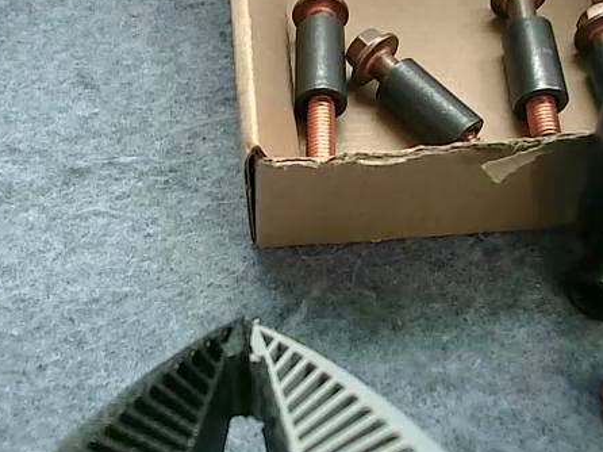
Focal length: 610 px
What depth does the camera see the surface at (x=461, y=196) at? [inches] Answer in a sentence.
From the lens, the surface at (x=461, y=196) is about 6.9 inches away.

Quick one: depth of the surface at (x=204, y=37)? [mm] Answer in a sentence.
The surface at (x=204, y=37) is at a depth of 239 millimetres.

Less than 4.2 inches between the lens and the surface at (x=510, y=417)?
No

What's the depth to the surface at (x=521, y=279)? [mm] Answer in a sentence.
In this image, the depth of the surface at (x=521, y=279) is roughly 194 millimetres.

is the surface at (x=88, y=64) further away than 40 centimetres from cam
No

